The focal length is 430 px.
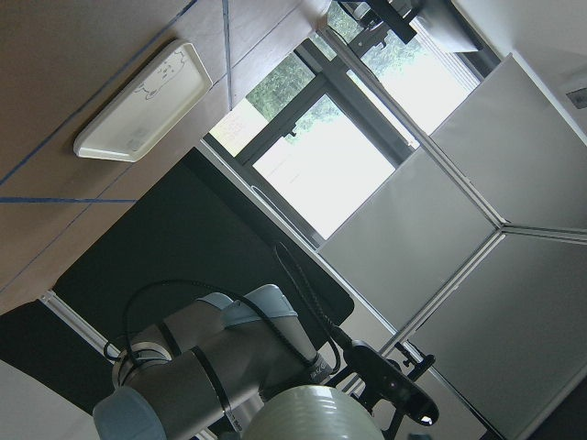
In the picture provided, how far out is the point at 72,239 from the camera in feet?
3.397

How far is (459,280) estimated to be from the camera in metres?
1.378

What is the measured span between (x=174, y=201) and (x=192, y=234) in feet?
0.578

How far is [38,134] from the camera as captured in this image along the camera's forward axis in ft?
1.571

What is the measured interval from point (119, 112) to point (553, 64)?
105.91 inches

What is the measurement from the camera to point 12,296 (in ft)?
3.303

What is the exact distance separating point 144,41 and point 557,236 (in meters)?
1.188

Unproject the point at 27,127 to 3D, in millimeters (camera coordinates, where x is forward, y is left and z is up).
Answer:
(450, 282, 100)

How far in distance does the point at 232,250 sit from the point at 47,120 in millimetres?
1627

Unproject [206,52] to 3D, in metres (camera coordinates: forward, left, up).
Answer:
(0.716, 0.146, 0.285)

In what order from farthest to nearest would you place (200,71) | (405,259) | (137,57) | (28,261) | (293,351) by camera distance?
(405,259) > (28,261) > (200,71) > (137,57) > (293,351)

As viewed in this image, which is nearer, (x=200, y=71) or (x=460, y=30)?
(x=200, y=71)

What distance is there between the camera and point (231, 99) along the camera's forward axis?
1188 mm

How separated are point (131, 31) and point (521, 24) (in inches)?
103.30

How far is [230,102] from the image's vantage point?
1211mm

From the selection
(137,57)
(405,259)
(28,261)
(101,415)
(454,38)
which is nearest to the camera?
(101,415)

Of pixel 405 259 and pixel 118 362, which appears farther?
pixel 405 259

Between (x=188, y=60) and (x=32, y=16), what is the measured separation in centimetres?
35.5

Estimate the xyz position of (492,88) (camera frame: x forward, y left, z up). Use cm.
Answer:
(267.1, -124.7, 84.1)

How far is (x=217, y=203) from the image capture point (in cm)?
205.3

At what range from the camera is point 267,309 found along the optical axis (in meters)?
0.506

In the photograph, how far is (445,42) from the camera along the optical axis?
1.118 metres

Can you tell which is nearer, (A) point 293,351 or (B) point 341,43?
(A) point 293,351
